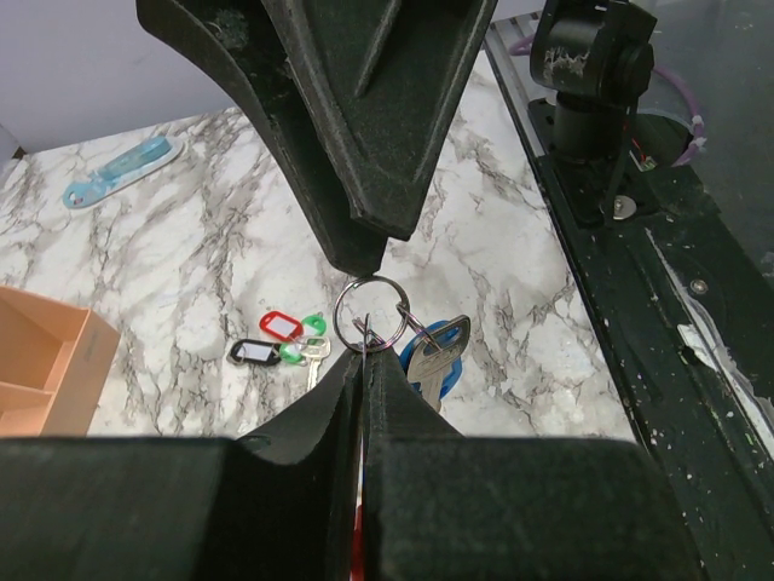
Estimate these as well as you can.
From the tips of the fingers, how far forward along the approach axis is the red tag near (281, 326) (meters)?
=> approx. 0.163 meters
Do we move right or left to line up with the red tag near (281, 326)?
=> left
